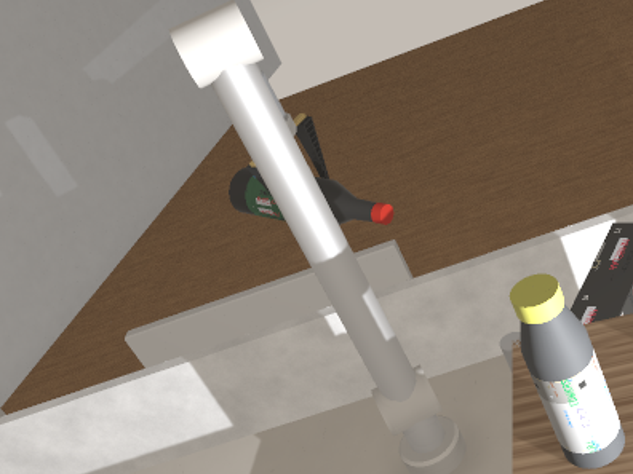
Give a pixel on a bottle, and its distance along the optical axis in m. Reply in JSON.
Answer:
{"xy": [566, 374], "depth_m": 0.495}

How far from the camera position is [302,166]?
0.891 metres

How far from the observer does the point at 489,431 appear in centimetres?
109.5

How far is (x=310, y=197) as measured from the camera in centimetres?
89.9

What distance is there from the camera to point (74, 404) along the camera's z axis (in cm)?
138.1

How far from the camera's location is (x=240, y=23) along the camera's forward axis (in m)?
0.807
